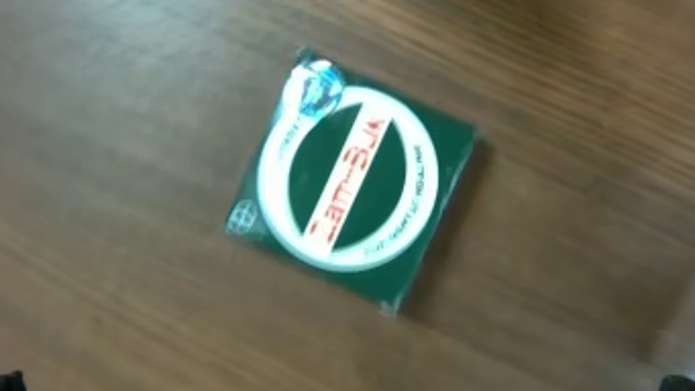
(1) how far away is the spot at pixel <488, 300> from the camera in this shot
(Unit: centimetres)
Solution: 23.3
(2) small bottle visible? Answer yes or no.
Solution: no
